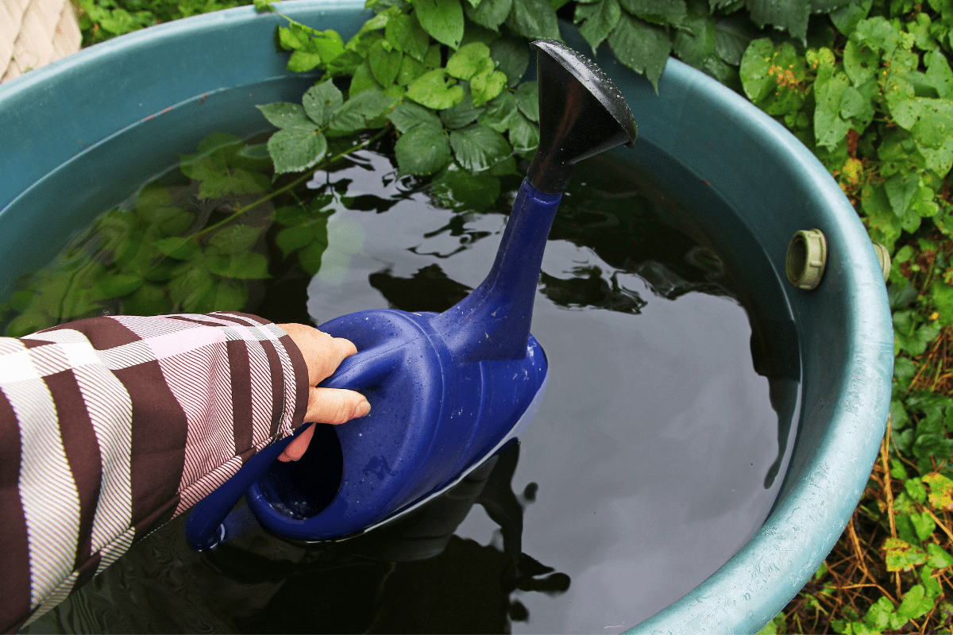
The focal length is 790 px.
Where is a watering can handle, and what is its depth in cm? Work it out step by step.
Position in the image: (256, 467)
Edges: (187, 539), (392, 348)
Apparent span = sqrt((392 - 187)^2 + (539 - 348)^2) = 280 px
True span ≈ 18.2 cm
Depth = focal length * true span / apparent span = 790 * 18.2 / 280 = 51.4 cm
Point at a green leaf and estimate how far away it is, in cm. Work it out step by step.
Position in the image: (829, 101)
Edges: (827, 48), (830, 148)
Apparent span = sqrt((830 - 827)^2 + (148 - 48)^2) = 100 px
True span ≈ 10.3 cm
Depth = focal length * true span / apparent span = 790 * 10.3 / 100 = 81.4 cm
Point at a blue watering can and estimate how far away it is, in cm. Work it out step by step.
Position in the image: (434, 357)
Edges: (300, 540), (620, 94)
Apparent span = sqrt((620 - 300)^2 + (540 - 94)^2) = 549 px
True span ≈ 37.4 cm
Depth = focal length * true span / apparent span = 790 * 37.4 / 549 = 53.8 cm
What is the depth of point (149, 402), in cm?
39.6
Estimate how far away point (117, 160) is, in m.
0.91
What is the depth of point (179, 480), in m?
0.41
